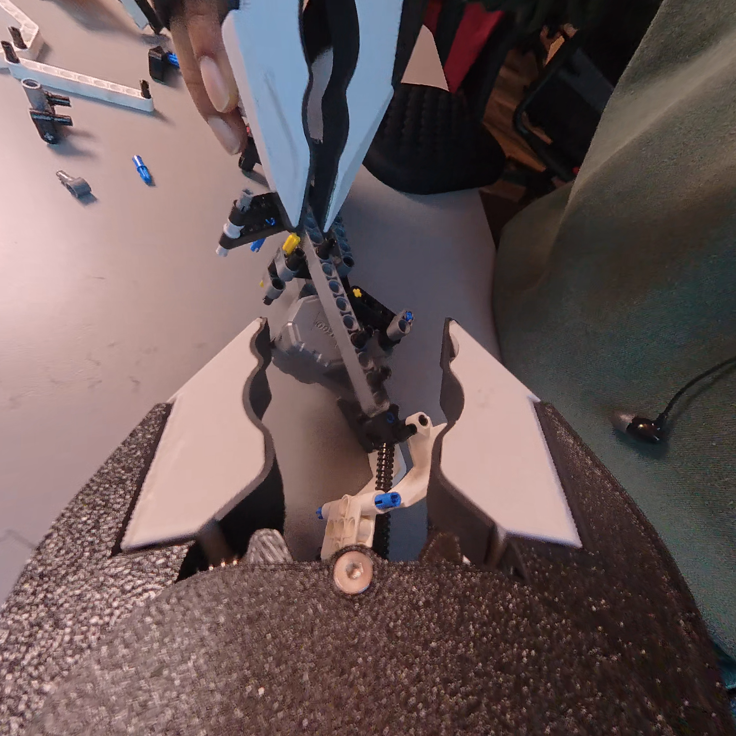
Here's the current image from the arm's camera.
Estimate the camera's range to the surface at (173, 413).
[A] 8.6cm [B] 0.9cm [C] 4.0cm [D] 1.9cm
A

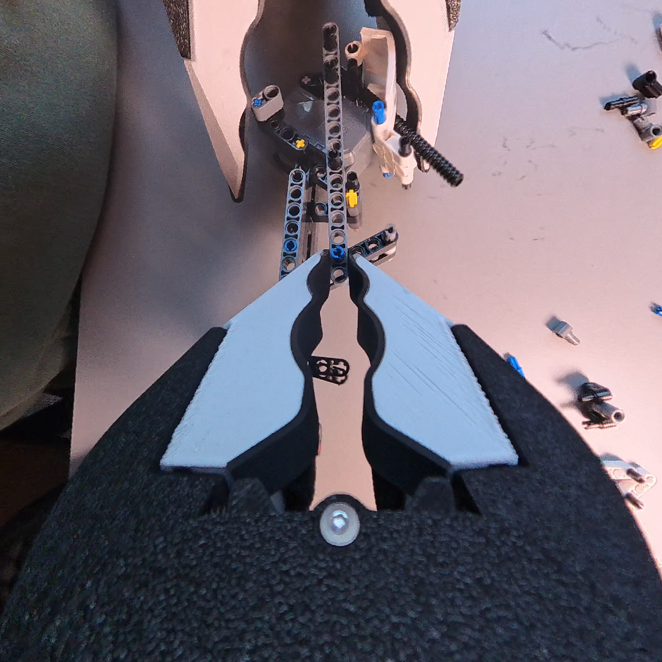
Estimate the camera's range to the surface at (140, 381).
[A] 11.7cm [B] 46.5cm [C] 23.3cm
C

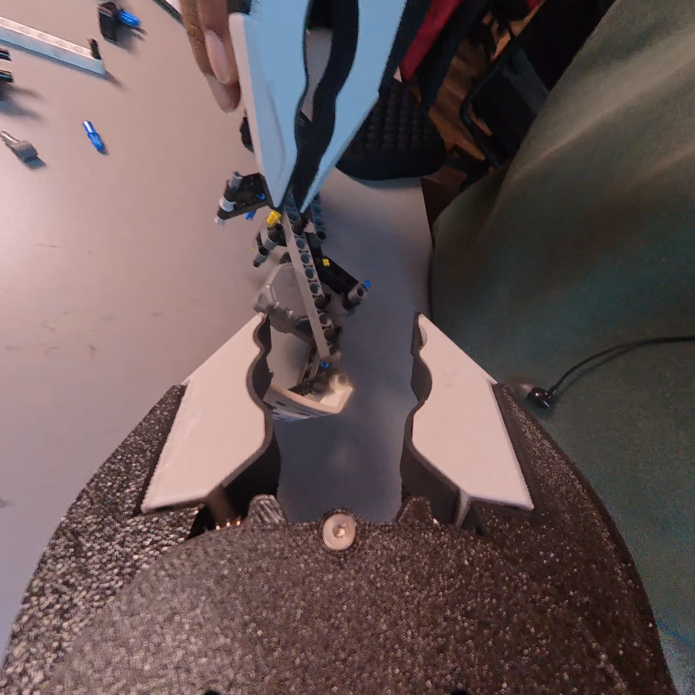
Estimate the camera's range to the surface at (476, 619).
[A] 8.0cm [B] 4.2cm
B

